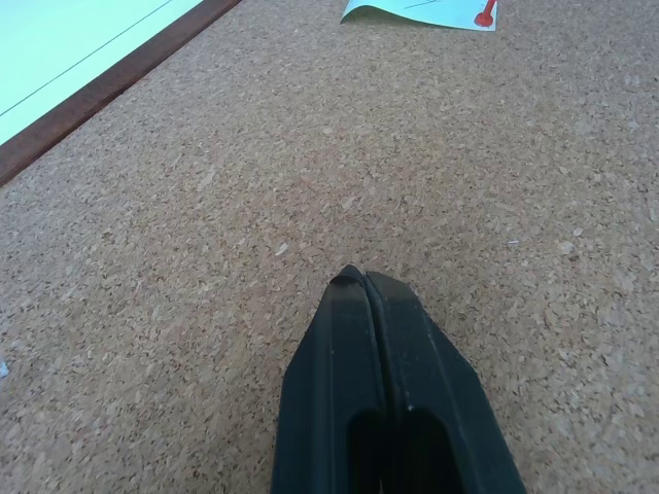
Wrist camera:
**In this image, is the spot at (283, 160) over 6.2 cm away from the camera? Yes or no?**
Yes.

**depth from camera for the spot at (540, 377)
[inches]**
3.7 in.

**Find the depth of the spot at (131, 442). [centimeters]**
9.0 cm.

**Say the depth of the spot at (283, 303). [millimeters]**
107 mm.

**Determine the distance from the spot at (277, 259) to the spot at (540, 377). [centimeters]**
7.2 cm.

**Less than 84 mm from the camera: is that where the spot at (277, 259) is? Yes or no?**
No.

